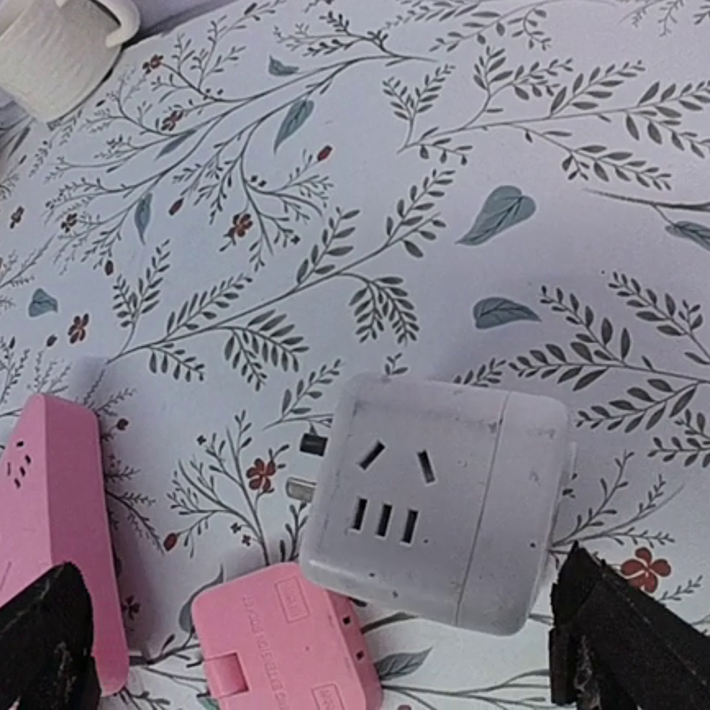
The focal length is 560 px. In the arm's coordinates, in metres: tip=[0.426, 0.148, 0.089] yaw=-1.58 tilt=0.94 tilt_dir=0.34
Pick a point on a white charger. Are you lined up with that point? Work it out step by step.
White charger: at (441, 481)
Going straight down, the gripper lands at: (378, 587)
Error right in the picture ≈ 0.016 m
Error up in the picture ≈ 0.024 m
Picture right, in the arm's axes = (cos(yaw), sin(yaw)) = (cos(-1.58), sin(-1.58)) = (-0.009, -1.000)
Picture up, in the arm's axes = (-sin(yaw), cos(yaw)) = (1.000, -0.009)
Move = error right × picture right + error up × picture up = 0.016 × (-0.009, -1.000) + 0.024 × (1.000, -0.009) = (0.024, -0.016) m
Target = tip + move = (0.426, 0.148) + (0.024, -0.016) = (0.450, 0.132) m
Length of the move = √(0.024² + (-0.016)²) = 0.029 m
Lined up (within 0.02 m)? 0.029 ≥ 0.02, so no
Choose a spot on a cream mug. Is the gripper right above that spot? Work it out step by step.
Cream mug: at (48, 45)
Going straight down, the gripper lands at: (378, 587)
Error right in the picture ≈ -0.214 m
Error up in the picture ≈ 0.319 m
Picture right, in the arm's axes = (cos(yaw), sin(yaw)) = (cos(-1.58), sin(-1.58)) = (-0.009, -1.000)
Picture up, in the arm's axes = (-sin(yaw), cos(yaw)) = (1.000, -0.009)
Move = error right × picture right + error up × picture up = -0.214 × (-0.009, -1.000) + 0.319 × (1.000, -0.009) = (0.321, 0.211) m
Target = tip + move = (0.426, 0.148) + (0.321, 0.211) = (0.747, 0.359) m
Length of the move = √(0.321² + 0.211²) = 0.384 m
Lined up (within 0.02 m)? 0.384 ≥ 0.02, so no
